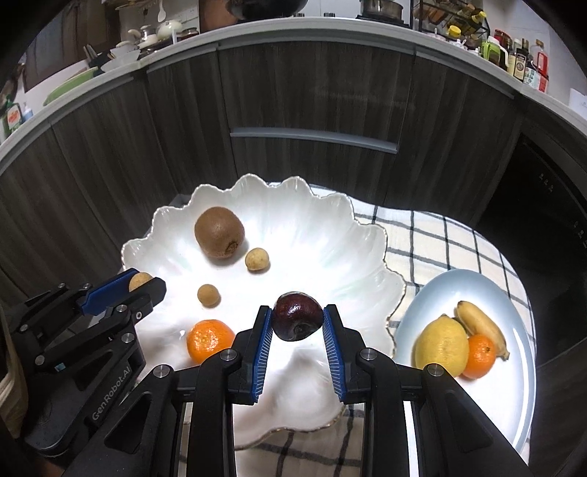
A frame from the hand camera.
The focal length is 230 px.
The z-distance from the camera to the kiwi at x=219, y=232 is 239 millimetres.
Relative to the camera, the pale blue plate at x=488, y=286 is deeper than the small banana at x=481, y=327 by 37 millimetres.
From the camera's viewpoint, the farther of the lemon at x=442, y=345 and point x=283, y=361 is point x=283, y=361.
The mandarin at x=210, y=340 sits 171 millimetres from the camera.
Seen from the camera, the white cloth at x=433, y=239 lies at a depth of 298 millimetres.
